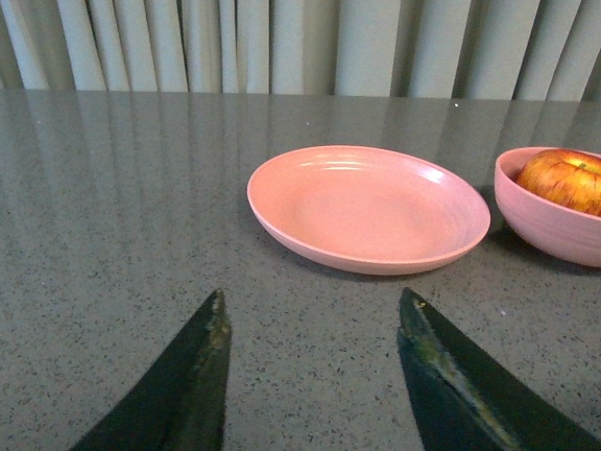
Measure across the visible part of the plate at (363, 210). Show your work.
True size ≈ 17.9 cm
Edge pixels: (247, 195), (488, 225)
Size in pixels = √((488 − 247)² + (225 − 195)²) = 243 px
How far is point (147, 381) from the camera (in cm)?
6.8
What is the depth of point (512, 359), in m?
0.227
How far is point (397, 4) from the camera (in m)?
0.646
